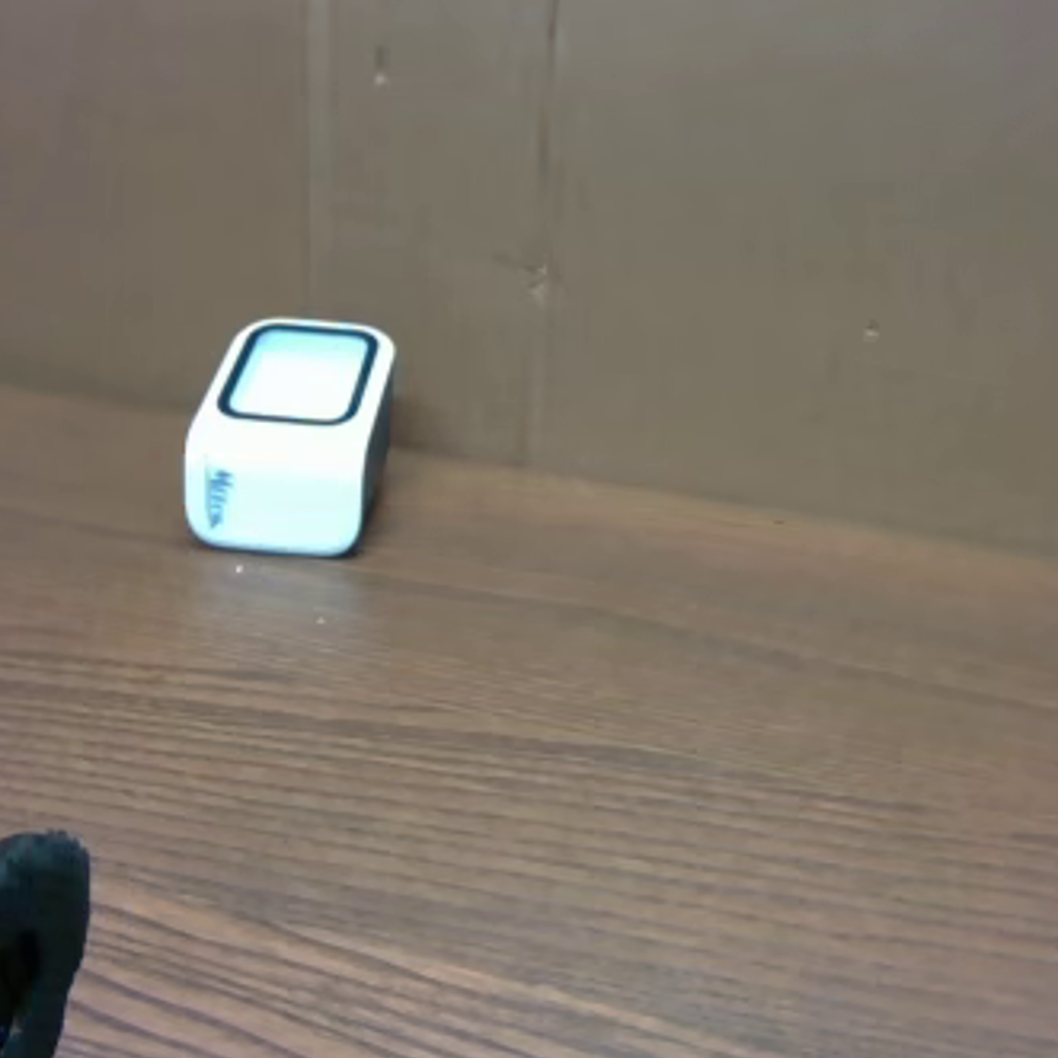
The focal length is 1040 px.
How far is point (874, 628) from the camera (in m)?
0.505
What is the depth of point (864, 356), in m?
0.575
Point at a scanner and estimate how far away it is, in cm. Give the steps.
Pixel: (292, 439)
Endpoints: (190, 428), (384, 445)
Span in the image = √((384 − 190)² + (445 − 428)²) = 195 px
Real span ≈ 9.4 cm
Depth = focal length × real span ÷ span in the image = 1040 × 9.4 ÷ 195 = 50.1 cm
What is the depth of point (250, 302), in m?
0.655
